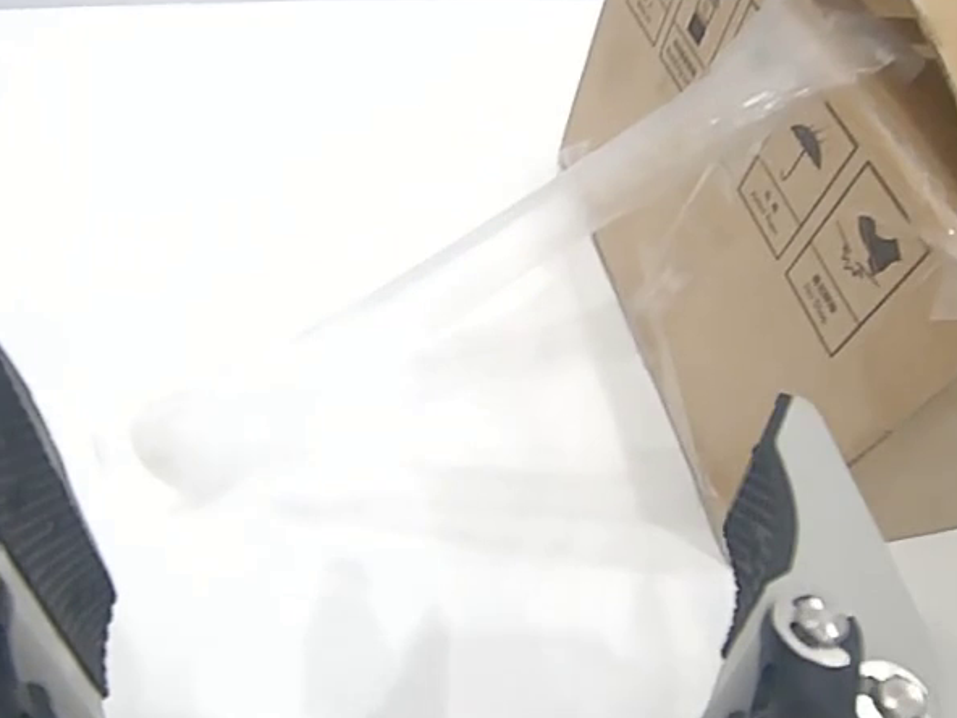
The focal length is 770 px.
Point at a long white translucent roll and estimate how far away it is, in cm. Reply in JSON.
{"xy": [204, 437], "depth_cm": 31.5}
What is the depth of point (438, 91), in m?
0.451
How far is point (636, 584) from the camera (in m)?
0.291
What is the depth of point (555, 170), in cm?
42.0
